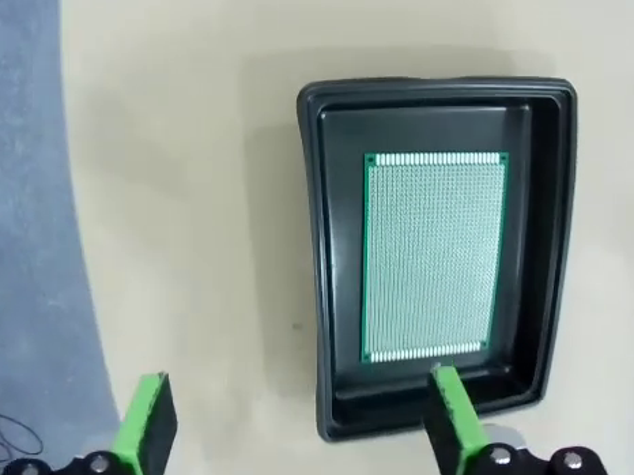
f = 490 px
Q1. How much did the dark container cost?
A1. I can't tell its price from a photo

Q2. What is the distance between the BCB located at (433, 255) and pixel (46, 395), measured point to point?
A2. Around 54.7 inches.

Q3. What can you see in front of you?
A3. A green perforated circuit board lies in a black plastic tray on a beige surface, with two green-and-black gripper fingers at the bottom edge.

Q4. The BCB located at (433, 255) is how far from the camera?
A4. Around 10.3 inches.

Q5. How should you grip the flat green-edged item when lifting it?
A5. Gently, by its edges

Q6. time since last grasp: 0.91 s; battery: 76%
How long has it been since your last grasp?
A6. 0.91 s

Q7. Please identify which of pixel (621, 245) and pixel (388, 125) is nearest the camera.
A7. Pixel (388, 125).

